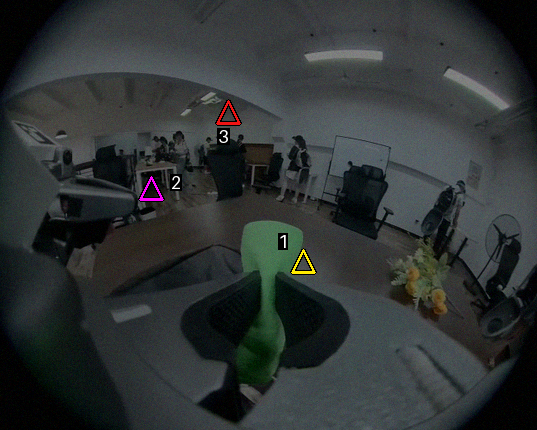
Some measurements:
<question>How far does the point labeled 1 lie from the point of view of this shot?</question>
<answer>0.32 m</answer>
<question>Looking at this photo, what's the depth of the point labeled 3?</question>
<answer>4.30 m</answer>
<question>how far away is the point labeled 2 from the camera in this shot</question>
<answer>2.90 m</answer>
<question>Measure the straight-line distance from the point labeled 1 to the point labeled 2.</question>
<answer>4.44 m</answer>
